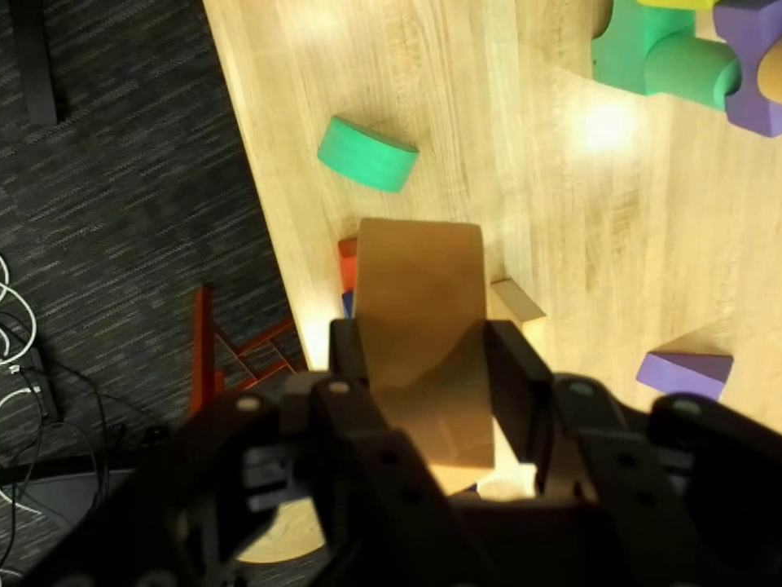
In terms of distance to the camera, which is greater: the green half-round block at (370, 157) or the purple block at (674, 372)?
The purple block
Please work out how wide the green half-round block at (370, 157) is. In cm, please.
Approx. 4.0 centimeters
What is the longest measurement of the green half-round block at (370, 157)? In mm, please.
Approx. 76 millimeters
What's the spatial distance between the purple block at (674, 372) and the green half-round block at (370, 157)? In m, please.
Approx. 0.417 meters
